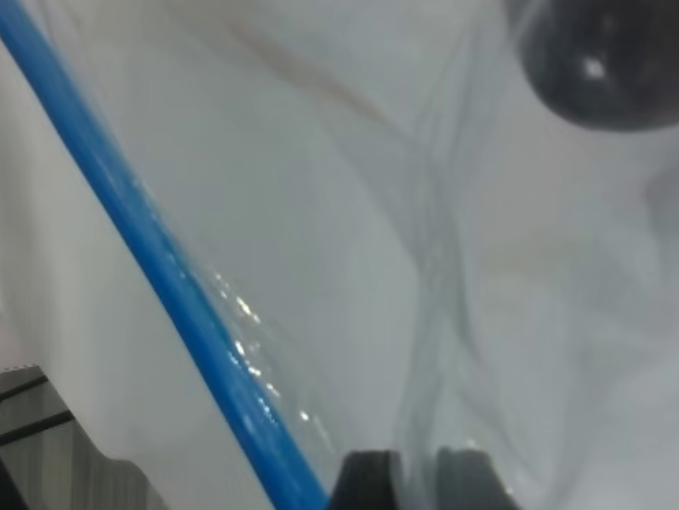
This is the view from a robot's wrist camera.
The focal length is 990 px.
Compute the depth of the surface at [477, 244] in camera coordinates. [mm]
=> roughly 297 mm
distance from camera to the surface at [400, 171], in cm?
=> roughly 32.5 cm
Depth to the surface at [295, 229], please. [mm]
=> roughly 374 mm
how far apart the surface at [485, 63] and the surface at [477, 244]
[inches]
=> roughly 2.1 in
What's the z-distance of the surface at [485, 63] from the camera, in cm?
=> roughly 28.7 cm
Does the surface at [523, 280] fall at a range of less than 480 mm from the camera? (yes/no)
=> yes
